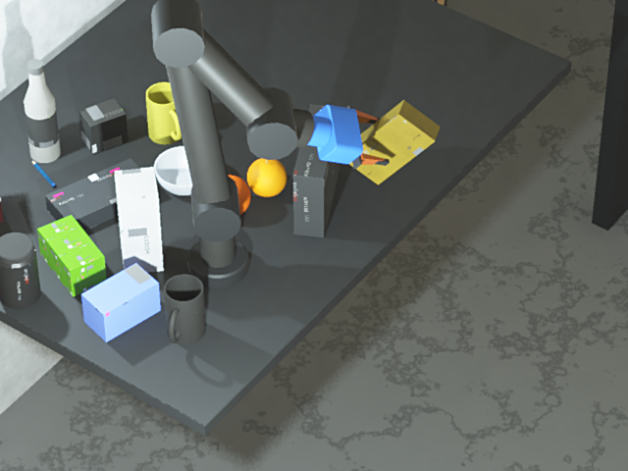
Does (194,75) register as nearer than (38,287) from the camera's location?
Yes

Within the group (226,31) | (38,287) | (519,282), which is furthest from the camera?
(519,282)

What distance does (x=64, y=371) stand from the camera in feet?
17.972

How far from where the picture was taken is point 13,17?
4.771m

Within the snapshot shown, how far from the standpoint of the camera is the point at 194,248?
14.573 feet

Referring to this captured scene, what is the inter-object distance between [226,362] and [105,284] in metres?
0.268

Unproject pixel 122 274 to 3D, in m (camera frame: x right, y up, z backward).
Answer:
(-0.354, -0.072, -4.339)

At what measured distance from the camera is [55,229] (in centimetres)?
443.2

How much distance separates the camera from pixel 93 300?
4.290 metres

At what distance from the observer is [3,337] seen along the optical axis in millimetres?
5254

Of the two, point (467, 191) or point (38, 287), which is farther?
point (467, 191)

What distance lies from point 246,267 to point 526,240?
1504 mm

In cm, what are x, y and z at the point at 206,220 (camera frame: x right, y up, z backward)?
(-19.6, 2.8, -429.8)

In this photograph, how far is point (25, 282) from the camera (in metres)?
4.327

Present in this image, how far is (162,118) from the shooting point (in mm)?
4657

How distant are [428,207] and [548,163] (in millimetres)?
1452

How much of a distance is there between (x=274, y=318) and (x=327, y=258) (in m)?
0.186
